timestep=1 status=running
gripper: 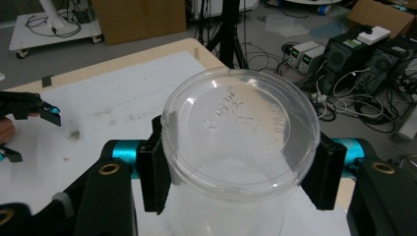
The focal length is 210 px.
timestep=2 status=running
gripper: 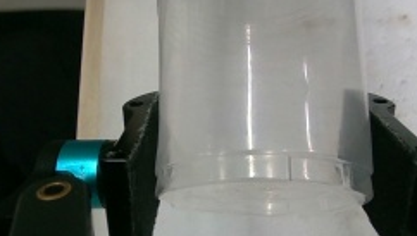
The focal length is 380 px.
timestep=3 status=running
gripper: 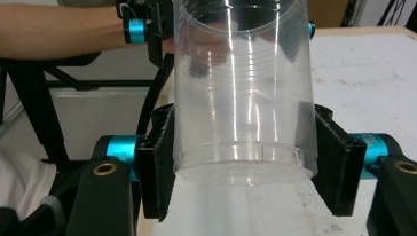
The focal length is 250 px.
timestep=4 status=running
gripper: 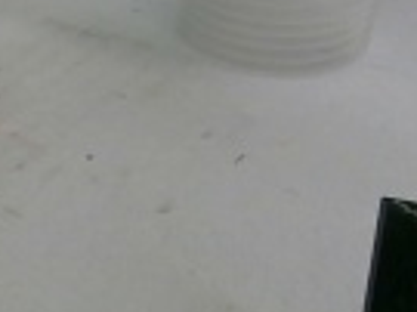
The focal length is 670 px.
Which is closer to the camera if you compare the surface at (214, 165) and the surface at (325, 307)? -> The surface at (325, 307)
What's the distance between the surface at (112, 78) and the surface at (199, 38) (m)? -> 0.04 m
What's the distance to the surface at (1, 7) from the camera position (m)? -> 0.28 m
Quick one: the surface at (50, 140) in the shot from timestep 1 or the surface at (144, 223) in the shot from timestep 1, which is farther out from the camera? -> The surface at (50, 140) in the shot from timestep 1
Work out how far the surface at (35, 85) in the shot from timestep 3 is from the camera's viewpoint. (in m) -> 0.47 m
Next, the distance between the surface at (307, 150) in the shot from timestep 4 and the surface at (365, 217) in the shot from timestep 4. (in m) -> 0.03 m
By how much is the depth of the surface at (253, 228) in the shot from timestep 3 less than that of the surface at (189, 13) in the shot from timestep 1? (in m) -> 1.79 m
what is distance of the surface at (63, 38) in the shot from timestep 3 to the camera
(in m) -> 0.35 m
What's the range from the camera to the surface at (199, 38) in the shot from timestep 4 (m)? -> 0.26 m
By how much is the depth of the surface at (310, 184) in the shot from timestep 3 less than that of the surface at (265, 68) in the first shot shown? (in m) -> 1.45 m
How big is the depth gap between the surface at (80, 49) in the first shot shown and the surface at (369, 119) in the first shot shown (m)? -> 0.45 m
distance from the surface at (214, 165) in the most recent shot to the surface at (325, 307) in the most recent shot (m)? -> 0.06 m
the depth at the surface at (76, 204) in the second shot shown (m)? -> 0.07 m
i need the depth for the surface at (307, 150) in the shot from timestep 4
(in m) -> 0.21 m
